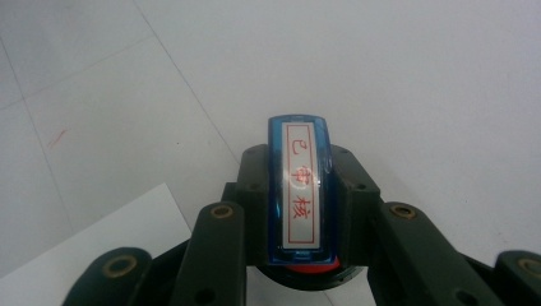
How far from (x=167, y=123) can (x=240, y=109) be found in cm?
4.4

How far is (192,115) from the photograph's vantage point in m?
0.17

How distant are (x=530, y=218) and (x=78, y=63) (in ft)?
0.91

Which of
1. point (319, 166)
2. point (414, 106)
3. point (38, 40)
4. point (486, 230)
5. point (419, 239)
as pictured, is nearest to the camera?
point (419, 239)

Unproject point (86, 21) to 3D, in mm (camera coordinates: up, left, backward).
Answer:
(95, 132, -198)

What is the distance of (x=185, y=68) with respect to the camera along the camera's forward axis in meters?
0.18

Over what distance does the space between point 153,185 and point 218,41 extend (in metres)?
0.10

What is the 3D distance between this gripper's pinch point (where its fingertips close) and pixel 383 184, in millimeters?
63

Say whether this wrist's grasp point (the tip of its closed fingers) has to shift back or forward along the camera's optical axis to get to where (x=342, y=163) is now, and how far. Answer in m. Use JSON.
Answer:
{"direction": "back", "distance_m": 0.023}

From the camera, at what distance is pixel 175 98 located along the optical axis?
0.17 meters

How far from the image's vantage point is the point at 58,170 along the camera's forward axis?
0.514 ft

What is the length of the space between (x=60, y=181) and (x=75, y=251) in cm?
4.1

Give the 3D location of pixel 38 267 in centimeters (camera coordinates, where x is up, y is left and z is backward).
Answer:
(-5.7, 11.6, -13.8)

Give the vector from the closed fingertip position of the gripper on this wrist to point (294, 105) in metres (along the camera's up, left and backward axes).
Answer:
(0.035, -0.006, -0.054)

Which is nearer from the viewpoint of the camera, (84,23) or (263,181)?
(263,181)

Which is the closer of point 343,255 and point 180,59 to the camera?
point 343,255

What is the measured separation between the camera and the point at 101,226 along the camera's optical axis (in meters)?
0.14

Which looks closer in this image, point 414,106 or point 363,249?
point 363,249

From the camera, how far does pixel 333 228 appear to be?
8.4 centimetres

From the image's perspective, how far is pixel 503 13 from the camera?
187 millimetres

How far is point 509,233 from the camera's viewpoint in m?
0.14

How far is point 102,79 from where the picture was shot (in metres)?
0.18

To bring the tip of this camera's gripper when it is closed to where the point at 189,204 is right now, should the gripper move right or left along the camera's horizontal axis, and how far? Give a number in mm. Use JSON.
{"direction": "left", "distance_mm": 51}

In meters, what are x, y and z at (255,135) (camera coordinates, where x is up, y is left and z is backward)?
(0.010, 0.008, -0.160)

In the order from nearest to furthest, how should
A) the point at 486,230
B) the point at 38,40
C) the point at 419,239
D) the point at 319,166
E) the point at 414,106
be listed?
1. the point at 419,239
2. the point at 319,166
3. the point at 486,230
4. the point at 414,106
5. the point at 38,40

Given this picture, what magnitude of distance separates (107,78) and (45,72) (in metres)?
0.04

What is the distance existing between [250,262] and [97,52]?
0.19 m
